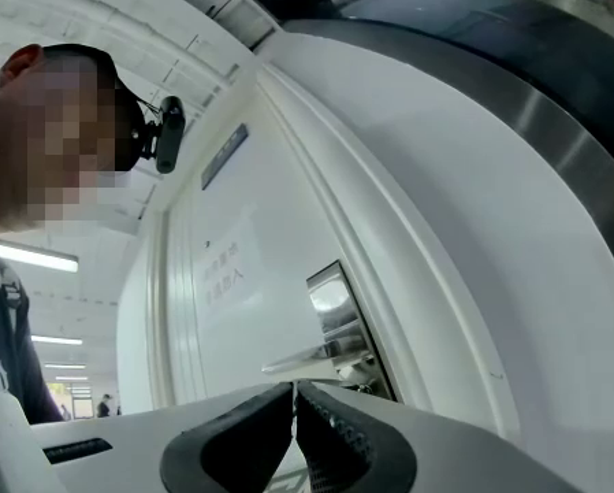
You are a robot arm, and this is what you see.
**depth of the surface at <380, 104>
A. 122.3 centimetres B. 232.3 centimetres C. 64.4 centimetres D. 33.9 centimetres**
D. 33.9 centimetres

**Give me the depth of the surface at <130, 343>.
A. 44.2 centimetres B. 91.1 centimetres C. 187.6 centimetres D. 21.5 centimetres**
B. 91.1 centimetres

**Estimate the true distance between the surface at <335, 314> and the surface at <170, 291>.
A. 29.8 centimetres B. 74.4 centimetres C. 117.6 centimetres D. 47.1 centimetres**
B. 74.4 centimetres

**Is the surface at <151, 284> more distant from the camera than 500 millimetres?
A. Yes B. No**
A. Yes

